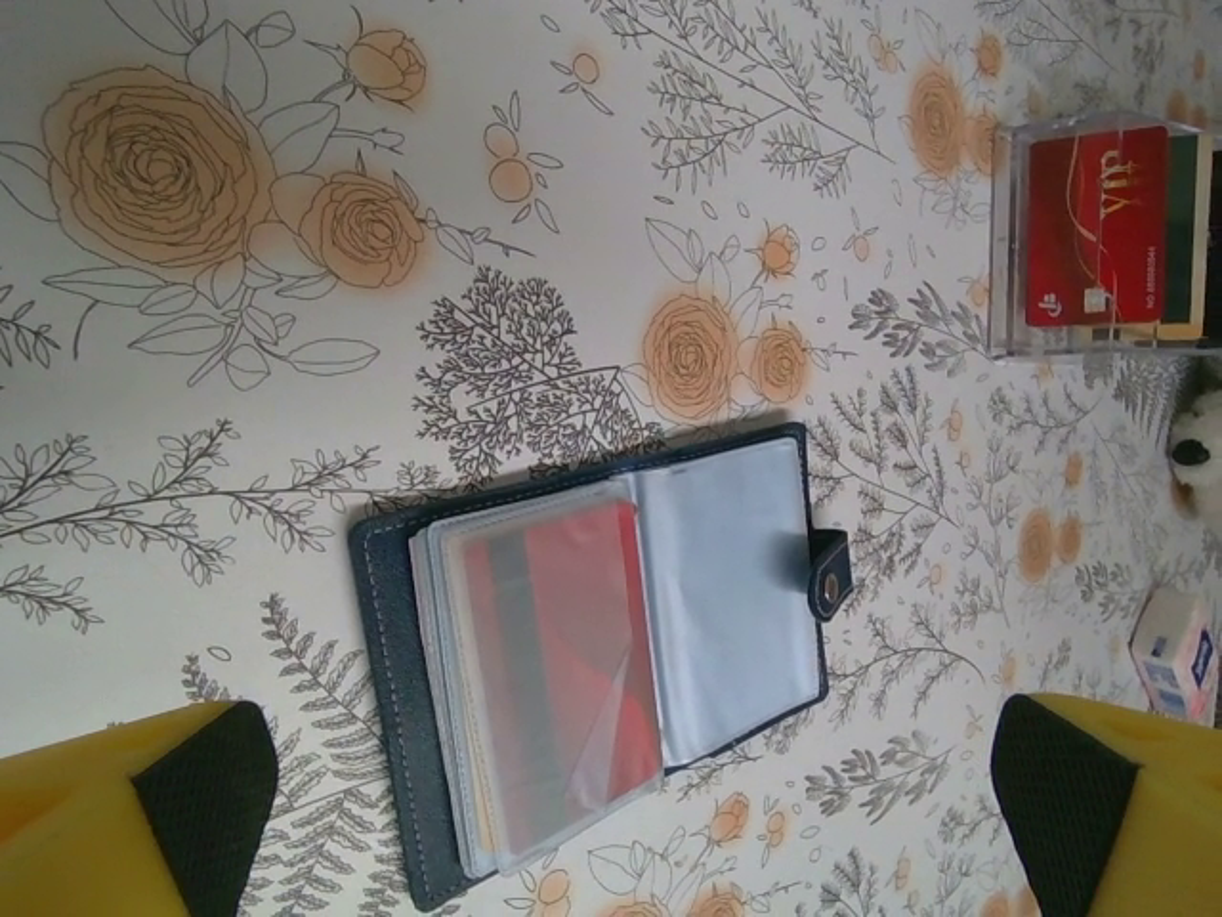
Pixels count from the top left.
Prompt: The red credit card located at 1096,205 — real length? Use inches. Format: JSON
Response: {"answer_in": 3.4}

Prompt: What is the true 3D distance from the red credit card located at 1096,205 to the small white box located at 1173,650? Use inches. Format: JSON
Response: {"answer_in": 11.7}

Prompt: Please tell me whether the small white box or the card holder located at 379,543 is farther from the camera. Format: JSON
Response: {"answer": "small white box"}

